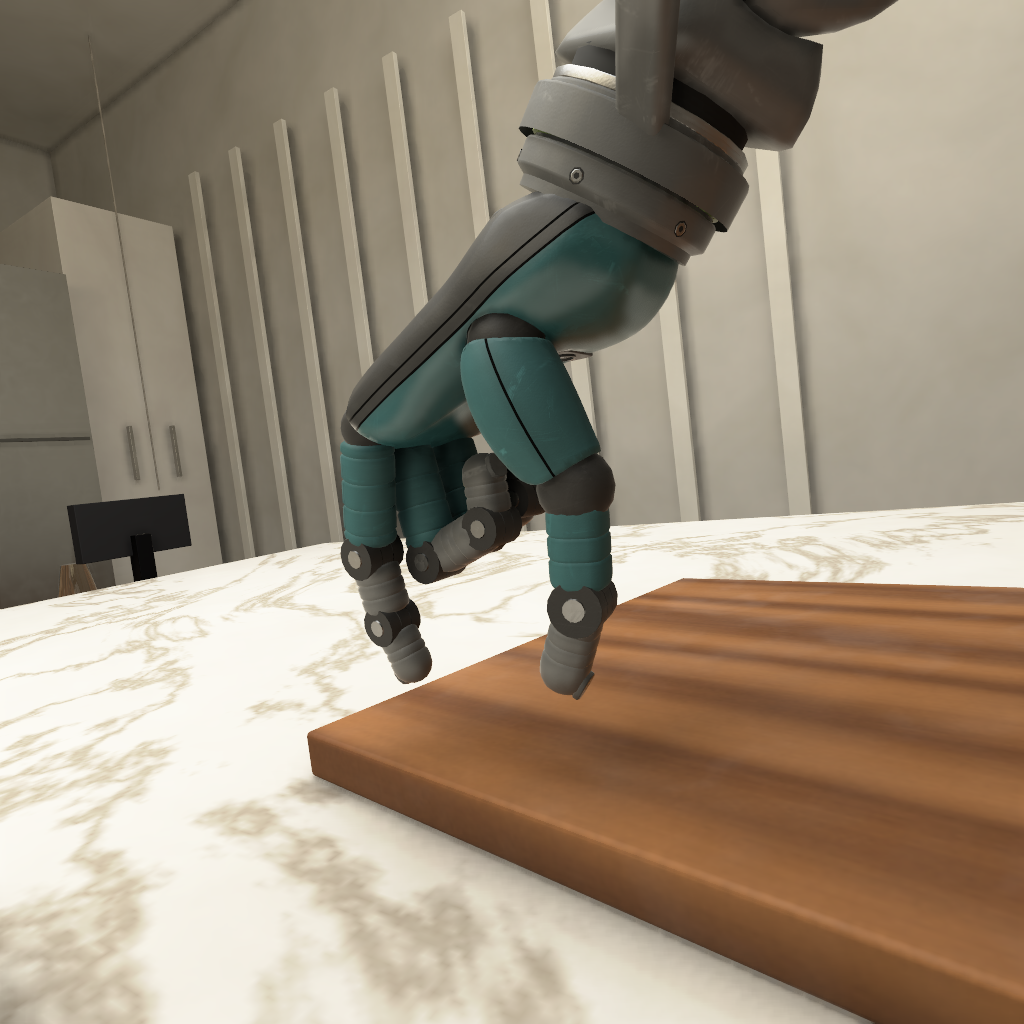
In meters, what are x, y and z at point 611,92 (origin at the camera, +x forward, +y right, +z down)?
(0.159, 0.024, -0.101)

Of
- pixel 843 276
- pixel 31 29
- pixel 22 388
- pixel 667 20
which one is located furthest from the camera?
pixel 31 29

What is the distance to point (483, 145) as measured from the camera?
2.073 m

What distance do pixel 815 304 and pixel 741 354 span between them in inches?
8.06

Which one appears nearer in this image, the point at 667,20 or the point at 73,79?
the point at 667,20

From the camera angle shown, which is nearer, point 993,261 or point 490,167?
point 993,261

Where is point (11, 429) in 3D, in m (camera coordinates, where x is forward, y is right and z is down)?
(2.215, -1.676, -0.276)

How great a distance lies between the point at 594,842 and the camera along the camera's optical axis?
162 mm

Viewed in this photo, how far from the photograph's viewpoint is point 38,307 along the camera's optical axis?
230.6 cm

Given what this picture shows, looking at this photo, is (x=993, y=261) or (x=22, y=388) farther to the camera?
(x=22, y=388)

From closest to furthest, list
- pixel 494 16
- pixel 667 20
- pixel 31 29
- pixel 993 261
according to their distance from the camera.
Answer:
pixel 667 20
pixel 993 261
pixel 494 16
pixel 31 29

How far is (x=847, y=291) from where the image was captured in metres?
1.586

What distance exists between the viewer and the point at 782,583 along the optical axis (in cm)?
41.6

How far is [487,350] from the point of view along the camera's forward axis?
0.178 m

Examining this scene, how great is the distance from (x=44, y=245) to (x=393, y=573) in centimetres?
314.0

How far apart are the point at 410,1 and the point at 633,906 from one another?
2.685m

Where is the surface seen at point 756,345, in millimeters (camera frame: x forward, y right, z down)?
(1711, 633, -431)

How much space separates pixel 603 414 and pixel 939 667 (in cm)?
175.7

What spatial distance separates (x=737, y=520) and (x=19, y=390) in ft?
7.931

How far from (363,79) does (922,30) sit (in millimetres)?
1709

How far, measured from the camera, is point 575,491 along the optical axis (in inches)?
7.10

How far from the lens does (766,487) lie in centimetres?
174.0

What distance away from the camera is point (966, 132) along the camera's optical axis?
1430 mm
